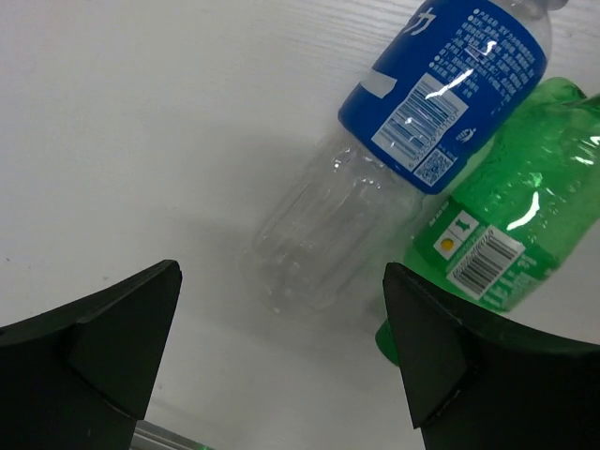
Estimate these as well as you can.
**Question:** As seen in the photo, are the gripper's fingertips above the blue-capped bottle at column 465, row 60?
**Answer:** No.

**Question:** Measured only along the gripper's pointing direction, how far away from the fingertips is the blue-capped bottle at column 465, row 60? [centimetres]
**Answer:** ~5.6 centimetres.

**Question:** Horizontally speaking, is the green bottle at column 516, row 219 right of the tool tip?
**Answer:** Yes.

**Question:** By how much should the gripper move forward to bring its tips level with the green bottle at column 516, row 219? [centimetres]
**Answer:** ~2.1 centimetres.

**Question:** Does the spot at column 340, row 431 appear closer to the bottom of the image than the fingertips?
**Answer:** Yes.

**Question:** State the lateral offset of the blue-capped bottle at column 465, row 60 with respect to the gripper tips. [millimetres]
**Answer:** Right 70 millimetres.

